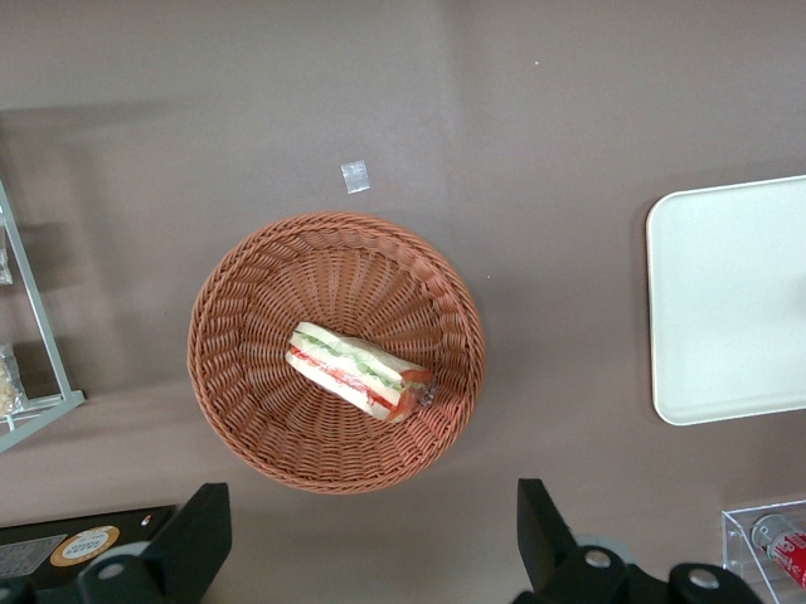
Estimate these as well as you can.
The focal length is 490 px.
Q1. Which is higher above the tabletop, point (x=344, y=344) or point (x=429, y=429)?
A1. point (x=344, y=344)

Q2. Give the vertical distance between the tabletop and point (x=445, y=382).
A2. 1.1 inches

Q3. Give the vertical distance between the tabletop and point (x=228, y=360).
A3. 1.0 inches

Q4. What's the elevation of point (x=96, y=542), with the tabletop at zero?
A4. 2.5 inches

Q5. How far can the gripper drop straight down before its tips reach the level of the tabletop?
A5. 14.9 inches

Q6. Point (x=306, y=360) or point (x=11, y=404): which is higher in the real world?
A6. point (x=11, y=404)

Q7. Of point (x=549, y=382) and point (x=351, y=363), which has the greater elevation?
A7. point (x=351, y=363)

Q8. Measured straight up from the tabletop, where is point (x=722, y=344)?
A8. 0.0 inches

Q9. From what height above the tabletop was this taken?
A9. 20.8 inches

